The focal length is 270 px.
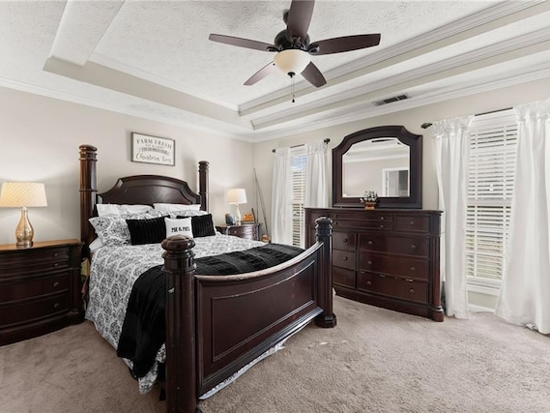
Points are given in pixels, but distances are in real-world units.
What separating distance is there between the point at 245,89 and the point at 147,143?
5.15ft

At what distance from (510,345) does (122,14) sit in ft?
14.2

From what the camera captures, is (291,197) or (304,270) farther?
(291,197)

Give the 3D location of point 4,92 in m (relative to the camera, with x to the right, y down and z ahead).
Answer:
(-2.79, -1.17, 2.67)

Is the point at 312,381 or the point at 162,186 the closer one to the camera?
the point at 312,381

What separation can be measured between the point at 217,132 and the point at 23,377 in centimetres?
383

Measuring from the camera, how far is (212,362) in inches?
64.3

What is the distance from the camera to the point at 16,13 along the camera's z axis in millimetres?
1798

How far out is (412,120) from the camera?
11.2ft

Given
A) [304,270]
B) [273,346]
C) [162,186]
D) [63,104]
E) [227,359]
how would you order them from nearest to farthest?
[227,359], [273,346], [304,270], [63,104], [162,186]

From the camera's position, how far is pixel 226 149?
4828mm

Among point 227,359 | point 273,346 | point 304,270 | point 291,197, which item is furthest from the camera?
point 291,197

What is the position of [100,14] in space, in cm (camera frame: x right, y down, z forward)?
(-131, -143, 196)

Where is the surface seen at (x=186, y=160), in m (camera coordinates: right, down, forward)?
(-1.42, -0.74, 4.21)

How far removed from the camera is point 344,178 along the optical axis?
158 inches

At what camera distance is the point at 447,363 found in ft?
6.90

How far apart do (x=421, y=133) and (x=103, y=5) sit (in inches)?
135

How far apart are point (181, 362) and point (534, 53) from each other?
3.61 meters

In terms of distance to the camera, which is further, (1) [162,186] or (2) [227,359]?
(1) [162,186]

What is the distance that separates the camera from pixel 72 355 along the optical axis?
7.00ft

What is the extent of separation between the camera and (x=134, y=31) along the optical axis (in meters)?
2.39

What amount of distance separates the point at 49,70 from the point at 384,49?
3345 mm

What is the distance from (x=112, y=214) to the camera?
3041 millimetres
